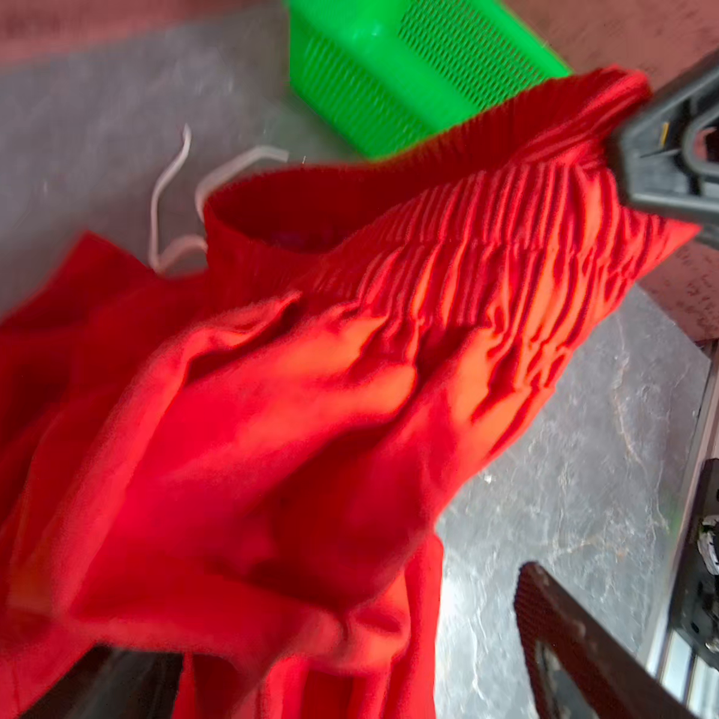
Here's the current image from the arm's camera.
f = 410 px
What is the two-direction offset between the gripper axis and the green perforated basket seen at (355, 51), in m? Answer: 0.007 m to the right / 0.152 m up
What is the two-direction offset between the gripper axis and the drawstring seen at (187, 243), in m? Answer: 0.134 m to the left / 0.015 m up
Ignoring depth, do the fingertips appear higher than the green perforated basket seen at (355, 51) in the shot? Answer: Nope
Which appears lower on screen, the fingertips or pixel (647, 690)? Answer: Pixel (647, 690)
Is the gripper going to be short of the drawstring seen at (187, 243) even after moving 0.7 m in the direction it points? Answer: Nope
